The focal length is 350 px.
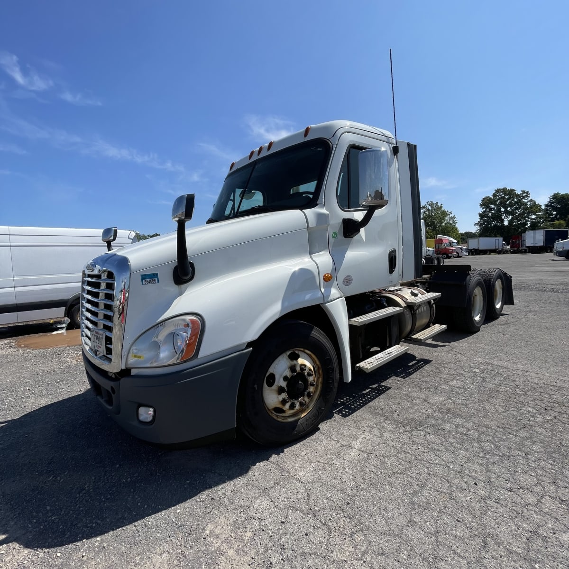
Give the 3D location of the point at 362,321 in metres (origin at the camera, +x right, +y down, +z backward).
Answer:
(0.80, 0.37, -3.52)

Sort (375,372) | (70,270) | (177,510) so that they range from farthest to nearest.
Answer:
(70,270), (375,372), (177,510)

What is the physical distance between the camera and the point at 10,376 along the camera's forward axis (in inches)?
209

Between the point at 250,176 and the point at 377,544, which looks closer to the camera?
the point at 377,544

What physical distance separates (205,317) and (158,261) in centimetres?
52

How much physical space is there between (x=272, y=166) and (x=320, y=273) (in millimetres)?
1415

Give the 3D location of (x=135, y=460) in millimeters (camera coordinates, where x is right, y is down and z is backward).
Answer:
(-1226, 1444, -2857)

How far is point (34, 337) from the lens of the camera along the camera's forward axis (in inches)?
331

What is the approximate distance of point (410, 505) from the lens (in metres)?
2.20

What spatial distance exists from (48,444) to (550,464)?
164 inches

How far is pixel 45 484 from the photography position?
2.60m

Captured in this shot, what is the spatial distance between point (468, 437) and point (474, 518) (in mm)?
980

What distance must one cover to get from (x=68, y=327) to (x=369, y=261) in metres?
8.60

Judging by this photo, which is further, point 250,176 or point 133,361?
point 250,176

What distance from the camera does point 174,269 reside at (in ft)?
8.11

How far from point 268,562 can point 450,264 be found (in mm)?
6236

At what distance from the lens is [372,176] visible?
315 cm

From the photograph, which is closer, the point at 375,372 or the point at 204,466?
the point at 204,466

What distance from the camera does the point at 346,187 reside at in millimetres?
3488

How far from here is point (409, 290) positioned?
493 centimetres

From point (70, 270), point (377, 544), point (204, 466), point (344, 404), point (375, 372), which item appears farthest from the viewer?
point (70, 270)

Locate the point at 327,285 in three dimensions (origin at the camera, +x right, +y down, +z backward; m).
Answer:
(0.40, 0.01, -3.20)

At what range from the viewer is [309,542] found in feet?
6.45
